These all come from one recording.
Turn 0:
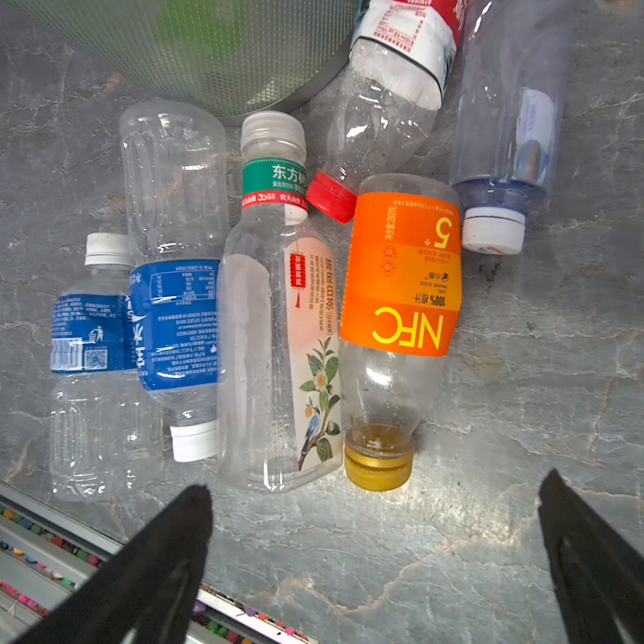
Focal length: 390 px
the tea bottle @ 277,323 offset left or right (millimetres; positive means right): -51
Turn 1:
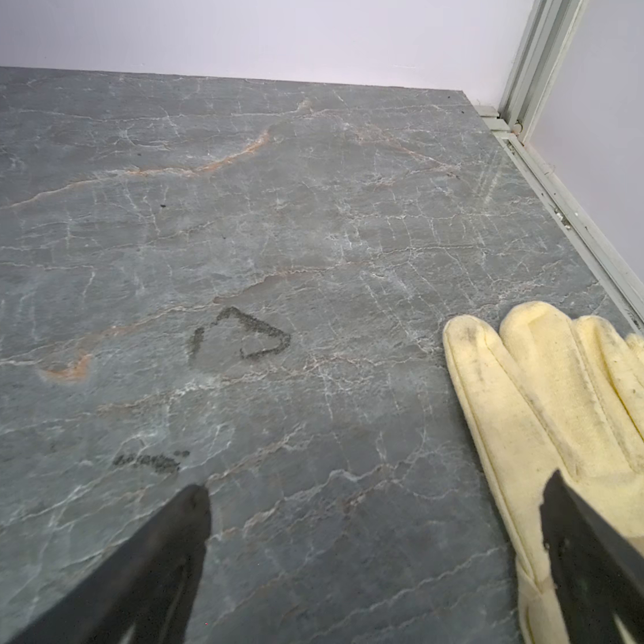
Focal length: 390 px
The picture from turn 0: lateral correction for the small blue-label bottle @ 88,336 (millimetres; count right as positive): -178
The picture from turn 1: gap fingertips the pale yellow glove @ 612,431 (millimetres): 143
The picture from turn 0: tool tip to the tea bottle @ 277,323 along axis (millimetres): 120
